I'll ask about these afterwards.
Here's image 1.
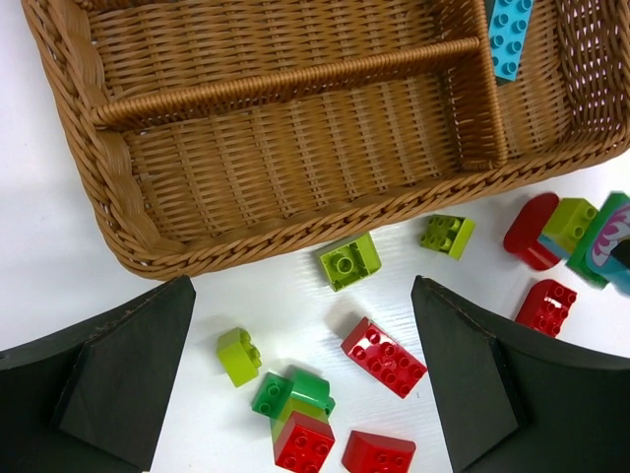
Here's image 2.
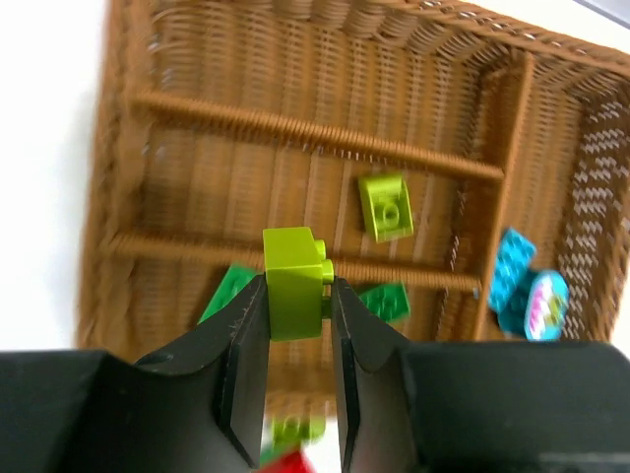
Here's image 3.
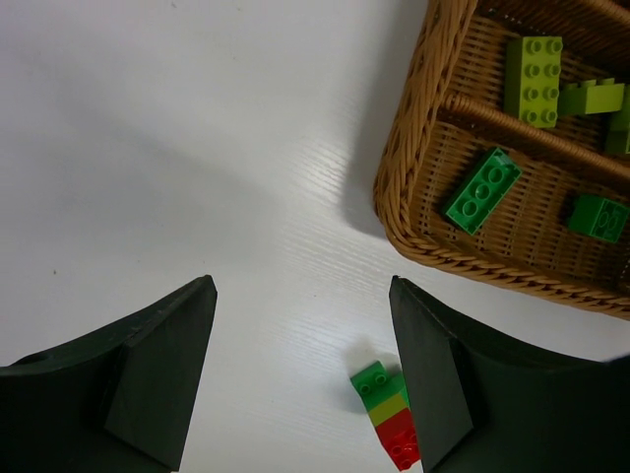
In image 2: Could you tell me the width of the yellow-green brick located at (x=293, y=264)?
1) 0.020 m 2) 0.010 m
1) 0.020 m
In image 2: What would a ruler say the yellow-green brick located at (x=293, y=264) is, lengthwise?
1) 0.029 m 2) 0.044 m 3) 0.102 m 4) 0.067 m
2) 0.044 m
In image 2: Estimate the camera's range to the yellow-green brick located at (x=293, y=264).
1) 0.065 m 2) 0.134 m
2) 0.134 m
